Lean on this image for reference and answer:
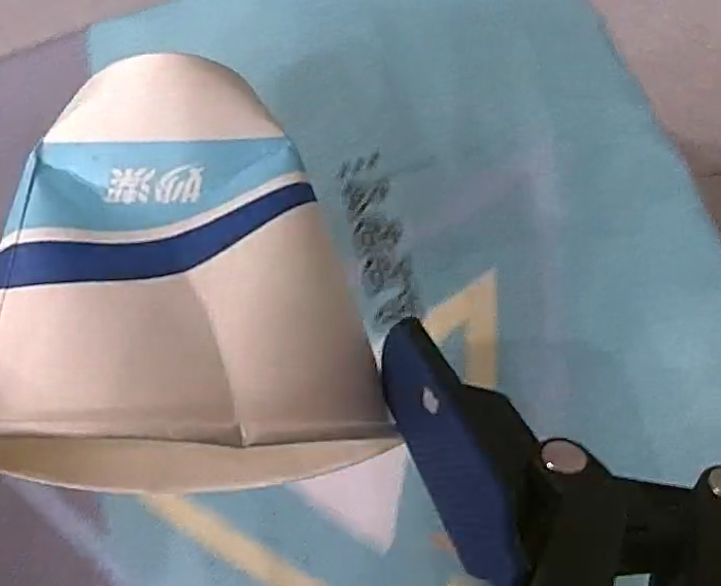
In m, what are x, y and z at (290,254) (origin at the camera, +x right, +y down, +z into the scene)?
(-0.013, -0.007, 0.118)

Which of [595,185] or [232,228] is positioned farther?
[595,185]

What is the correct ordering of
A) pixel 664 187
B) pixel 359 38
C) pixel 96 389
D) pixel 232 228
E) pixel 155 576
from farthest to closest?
pixel 359 38 → pixel 664 187 → pixel 155 576 → pixel 232 228 → pixel 96 389

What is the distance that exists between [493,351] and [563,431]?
3.9 centimetres

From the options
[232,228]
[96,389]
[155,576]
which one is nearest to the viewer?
[96,389]

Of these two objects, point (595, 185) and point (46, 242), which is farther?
point (595, 185)

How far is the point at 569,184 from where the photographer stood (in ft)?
0.80

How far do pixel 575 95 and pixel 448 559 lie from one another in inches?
7.37

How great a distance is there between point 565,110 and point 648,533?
0.694 feet

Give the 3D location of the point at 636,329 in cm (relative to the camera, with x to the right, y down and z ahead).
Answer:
(10.4, 1.7, 22.2)

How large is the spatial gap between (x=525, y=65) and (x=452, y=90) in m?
0.04

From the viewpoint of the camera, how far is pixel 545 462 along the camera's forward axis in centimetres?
8.3

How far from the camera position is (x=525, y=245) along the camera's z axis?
0.24m

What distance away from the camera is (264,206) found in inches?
4.74

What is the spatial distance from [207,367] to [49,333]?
0.087 feet

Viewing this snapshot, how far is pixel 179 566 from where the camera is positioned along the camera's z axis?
203mm

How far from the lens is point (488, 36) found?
0.27 m

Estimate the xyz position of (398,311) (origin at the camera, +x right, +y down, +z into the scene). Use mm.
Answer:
(14, 7, 231)

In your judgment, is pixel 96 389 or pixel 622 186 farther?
pixel 622 186

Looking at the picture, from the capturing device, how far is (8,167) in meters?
0.26

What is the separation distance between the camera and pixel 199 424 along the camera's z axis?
0.315 feet

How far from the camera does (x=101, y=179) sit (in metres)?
0.12

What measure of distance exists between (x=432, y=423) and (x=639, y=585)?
0.15 metres
